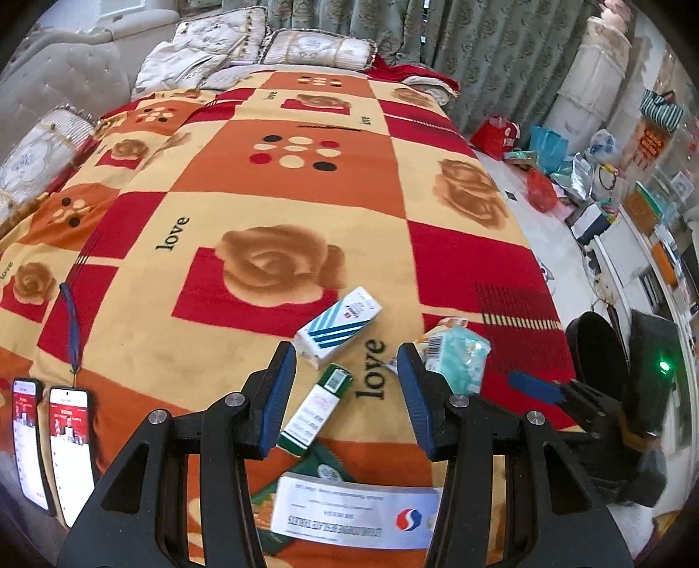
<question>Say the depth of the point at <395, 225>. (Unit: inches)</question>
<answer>12.7 inches or so.</answer>
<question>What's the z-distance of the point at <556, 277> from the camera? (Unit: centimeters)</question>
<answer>Close to 109.2 centimeters.</answer>
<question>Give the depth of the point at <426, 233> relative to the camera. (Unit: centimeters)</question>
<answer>I'd estimate 32.6 centimeters.</answer>
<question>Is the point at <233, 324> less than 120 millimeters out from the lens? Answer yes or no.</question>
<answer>No.</answer>
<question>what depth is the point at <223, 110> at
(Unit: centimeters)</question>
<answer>Around 46.8 centimeters.</answer>
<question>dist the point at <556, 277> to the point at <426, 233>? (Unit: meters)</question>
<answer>Around 1.260 meters, point to point.</answer>
